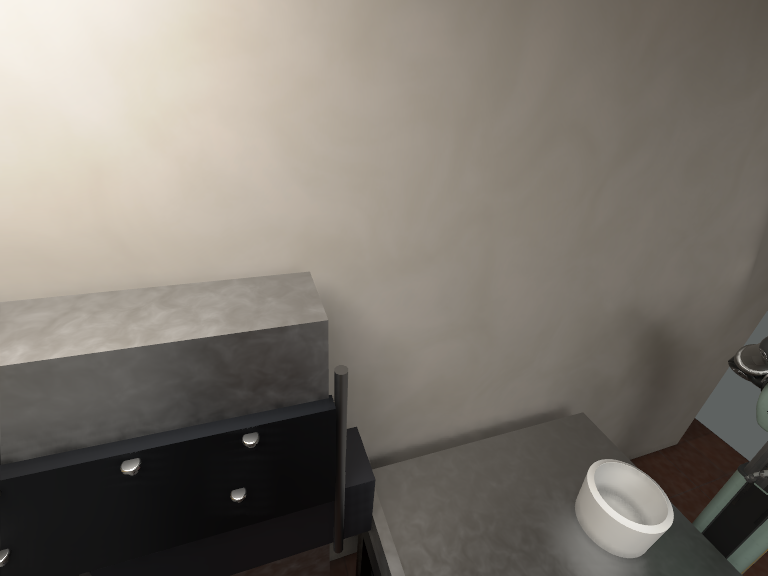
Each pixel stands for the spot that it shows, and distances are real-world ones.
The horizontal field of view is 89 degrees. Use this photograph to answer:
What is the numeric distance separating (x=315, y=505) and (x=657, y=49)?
68.92 inches

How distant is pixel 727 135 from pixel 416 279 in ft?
4.391

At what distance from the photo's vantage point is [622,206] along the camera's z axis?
1.514 m

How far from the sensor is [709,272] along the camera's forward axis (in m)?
1.946

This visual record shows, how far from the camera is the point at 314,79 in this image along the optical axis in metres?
0.950

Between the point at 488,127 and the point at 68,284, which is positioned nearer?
the point at 68,284

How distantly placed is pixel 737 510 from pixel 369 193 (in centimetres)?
212.9

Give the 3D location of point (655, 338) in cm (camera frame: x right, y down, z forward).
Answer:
(144.8, 26.9, 209.4)

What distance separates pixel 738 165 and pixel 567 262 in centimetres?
83.2

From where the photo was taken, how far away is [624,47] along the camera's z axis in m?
1.180

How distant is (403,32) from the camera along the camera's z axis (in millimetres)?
963

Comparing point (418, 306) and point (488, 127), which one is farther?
point (418, 306)

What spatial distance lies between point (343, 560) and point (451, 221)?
1.958 m

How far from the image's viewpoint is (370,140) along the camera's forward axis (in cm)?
106.8

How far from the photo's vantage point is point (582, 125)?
1269 millimetres

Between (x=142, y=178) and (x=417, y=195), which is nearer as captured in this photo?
(x=142, y=178)

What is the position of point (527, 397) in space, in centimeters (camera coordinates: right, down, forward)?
(72.0, 54.9, 196.9)

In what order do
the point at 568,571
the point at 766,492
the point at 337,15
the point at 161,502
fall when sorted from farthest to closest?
the point at 766,492 → the point at 568,571 → the point at 161,502 → the point at 337,15

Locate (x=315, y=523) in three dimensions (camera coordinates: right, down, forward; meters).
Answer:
(-0.224, 0.770, 1.283)

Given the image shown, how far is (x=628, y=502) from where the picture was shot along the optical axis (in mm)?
1573

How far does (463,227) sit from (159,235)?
900 mm

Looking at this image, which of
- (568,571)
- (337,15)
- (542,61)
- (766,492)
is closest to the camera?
(337,15)

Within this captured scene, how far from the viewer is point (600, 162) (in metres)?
1.370
